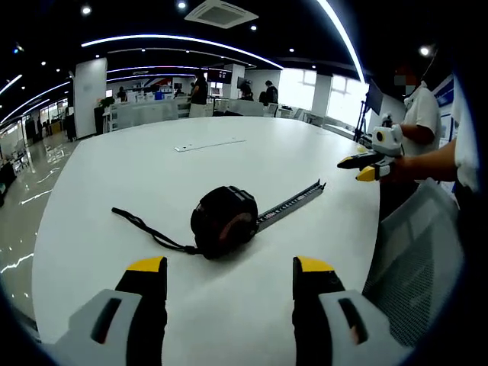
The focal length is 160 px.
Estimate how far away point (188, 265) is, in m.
0.180
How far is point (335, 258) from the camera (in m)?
0.201
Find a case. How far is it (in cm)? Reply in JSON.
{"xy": [223, 219], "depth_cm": 16.6}
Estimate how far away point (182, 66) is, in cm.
519.4
